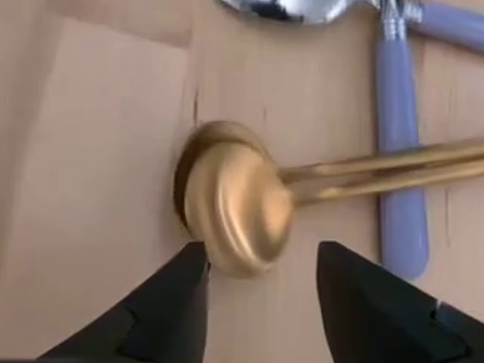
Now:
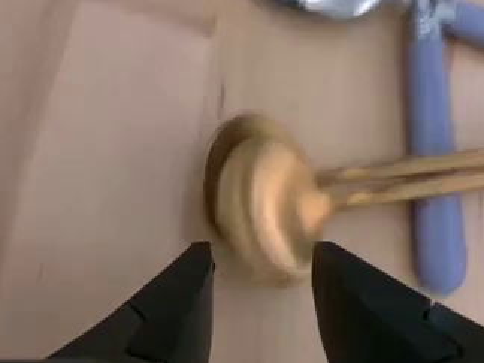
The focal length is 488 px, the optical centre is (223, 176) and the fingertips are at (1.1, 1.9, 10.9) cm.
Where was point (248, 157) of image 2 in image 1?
[215, 161]
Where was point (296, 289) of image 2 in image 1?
[260, 281]
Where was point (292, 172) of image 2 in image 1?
[257, 172]
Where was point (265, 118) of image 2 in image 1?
[233, 123]
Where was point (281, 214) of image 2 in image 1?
[245, 211]
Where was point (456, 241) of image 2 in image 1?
[421, 230]
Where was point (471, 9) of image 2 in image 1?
[440, 9]
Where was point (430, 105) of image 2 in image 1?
[398, 102]
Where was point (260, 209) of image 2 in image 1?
[224, 207]
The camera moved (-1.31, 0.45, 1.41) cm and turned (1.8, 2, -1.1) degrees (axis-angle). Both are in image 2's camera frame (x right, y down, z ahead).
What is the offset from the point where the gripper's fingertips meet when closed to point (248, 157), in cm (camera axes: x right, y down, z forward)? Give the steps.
Same point in image 1: (215, 161)
Lens distortion: small
Corrected for the turn = (215, 161) rotated by (-1.8, -2, 1.1) degrees = (198, 176)
Disparity in x = 198 - 248 = -50 px
Pixels from centre = 198 - 223 = -25 px
Depth = (focal length * move right - pixels from centre * move ahead) / disparity = (488 * (-1.31) - (-25) * 1.41) / (-50) = (-639.28 - (-35.25)) / (-50) = -604.03 / (-50) = 12.1 cm
Right of the camera = (x - centre x) * depth / focal length = (248 - 223) * 12.1 / 488 = 0.6 cm
Down from the camera = (y - centre y) * depth / focal length = (157 - 176) * 12.1 / 488 = -0.5 cm
From the fingertips = (right, down, depth) - fingertips = (0.6, -0.5, 12.1) - (1.1, 1.9, 10.9) = (-0.5, -2.4, 1.2) cm
Between the fingers? no
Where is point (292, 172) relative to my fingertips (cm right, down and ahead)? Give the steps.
Same point in image 1: (257, 172)
Lens distortion: small
Corrected for the turn = (257, 172) rotated by (-1.8, -2, 1.1) degrees = (240, 188)
Disparity in x = 240 - 292 = -52 px
Pixels from centre = 240 - 223 = 17 px
Depth = (focal length * move right - pixels from centre * move ahead) / disparity = (488 * (-1.31) - 17 * 1.41) / (-52) = (-639.28 - 23.97) / (-52) = -663.25 / (-52) = 12.8 cm
Right of the camera = (x - centre x) * depth / focal length = (292 - 223) * 12.8 / 488 = 1.8 cm
Down from the camera = (y - centre y) * depth / focal length = (172 - 176) * 12.8 / 488 = -0.1 cm
From the fingertips = (right, down, depth) - fingertips = (1.8, -0.1, 12.8) - (1.1, 1.9, 10.9) = (0.7, -2.0, 1.9) cm
Between the fingers? no
